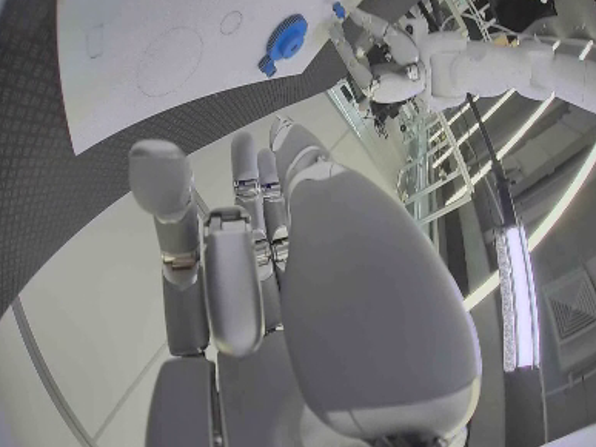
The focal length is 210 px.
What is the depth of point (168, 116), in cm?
18.8
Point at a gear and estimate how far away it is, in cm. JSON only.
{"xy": [285, 37], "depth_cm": 21.8}
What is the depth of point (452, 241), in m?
2.715
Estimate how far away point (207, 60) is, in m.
0.171
